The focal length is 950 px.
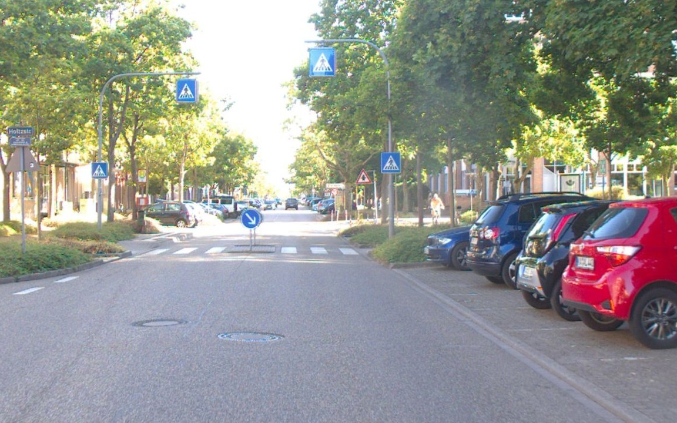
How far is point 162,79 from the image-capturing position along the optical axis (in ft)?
130

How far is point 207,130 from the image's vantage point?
62838 millimetres

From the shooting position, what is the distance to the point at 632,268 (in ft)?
32.4

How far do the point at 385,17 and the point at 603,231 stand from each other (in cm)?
3355

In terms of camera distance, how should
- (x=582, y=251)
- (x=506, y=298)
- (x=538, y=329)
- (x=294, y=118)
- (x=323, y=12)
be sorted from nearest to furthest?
(x=582, y=251), (x=538, y=329), (x=506, y=298), (x=323, y=12), (x=294, y=118)

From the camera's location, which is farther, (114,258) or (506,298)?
(114,258)

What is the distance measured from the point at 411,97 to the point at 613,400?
2124 cm

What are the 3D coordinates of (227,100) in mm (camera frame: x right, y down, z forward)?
(-9049, -8571, 76452)

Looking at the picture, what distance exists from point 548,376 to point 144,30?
105 ft

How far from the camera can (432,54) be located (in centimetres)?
1815

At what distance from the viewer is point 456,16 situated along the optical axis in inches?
709

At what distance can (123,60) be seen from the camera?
1551 inches

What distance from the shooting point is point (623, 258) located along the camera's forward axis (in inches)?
397

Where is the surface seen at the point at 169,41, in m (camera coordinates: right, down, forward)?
(-7.27, -6.98, 40.43)

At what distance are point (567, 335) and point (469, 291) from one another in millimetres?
5334

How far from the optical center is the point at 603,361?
30.4ft

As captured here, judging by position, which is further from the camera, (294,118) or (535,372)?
(294,118)

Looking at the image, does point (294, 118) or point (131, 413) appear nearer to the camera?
point (131, 413)

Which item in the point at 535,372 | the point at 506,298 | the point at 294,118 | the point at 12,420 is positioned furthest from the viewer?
the point at 294,118

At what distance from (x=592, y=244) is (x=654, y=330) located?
1.16 m

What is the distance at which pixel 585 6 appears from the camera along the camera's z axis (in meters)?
17.0

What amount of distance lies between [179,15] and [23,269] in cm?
2300

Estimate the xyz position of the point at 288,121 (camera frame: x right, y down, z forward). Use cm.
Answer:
(-378, -656, 7217)
